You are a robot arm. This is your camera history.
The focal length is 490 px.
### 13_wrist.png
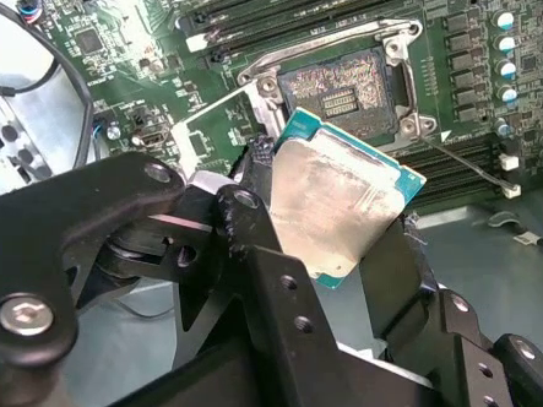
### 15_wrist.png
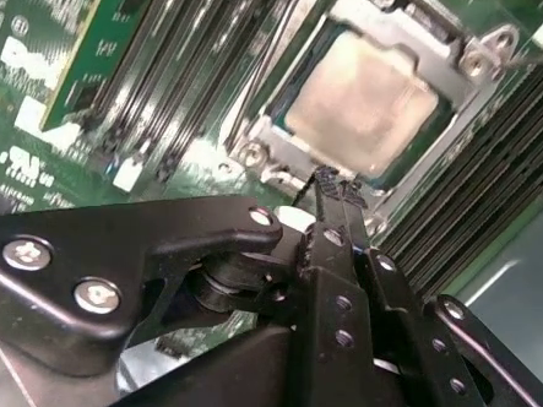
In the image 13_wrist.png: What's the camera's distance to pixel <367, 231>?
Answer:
Roughly 14.9cm from the viewpoint.
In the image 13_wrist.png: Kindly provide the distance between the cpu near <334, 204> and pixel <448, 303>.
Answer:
4.6cm or so.
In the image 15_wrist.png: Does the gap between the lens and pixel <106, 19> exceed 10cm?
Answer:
Yes.
